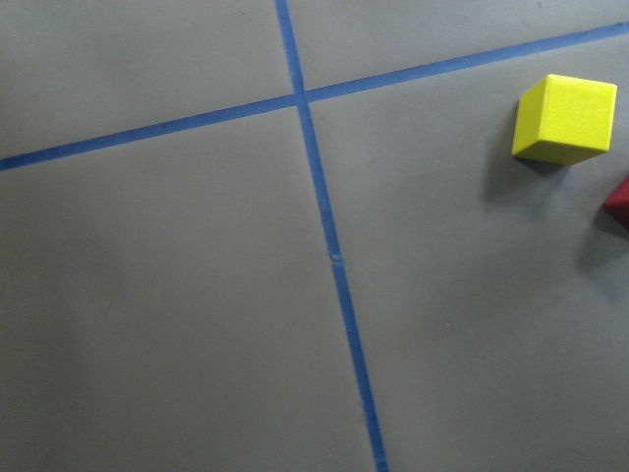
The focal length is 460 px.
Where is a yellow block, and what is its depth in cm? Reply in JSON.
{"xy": [565, 118], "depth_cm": 31.9}
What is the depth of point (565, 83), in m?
0.32
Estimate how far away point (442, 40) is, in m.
0.37
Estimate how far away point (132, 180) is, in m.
0.38
